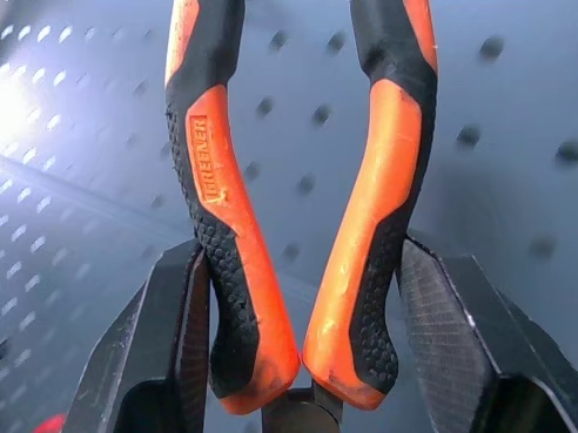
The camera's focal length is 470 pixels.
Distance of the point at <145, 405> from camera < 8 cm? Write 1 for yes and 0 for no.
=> 1
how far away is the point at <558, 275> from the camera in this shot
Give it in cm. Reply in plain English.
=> Seen from the camera, the point at <558, 275> lies at a depth of 12 cm.
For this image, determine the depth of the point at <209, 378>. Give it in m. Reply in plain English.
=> The point at <209, 378> is at a depth of 0.09 m.
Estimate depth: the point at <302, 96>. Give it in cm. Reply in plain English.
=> The point at <302, 96> is at a depth of 16 cm.
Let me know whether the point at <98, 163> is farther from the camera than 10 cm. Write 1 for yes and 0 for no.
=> 1
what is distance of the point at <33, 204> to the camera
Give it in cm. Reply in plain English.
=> Seen from the camera, the point at <33, 204> lies at a depth of 24 cm.
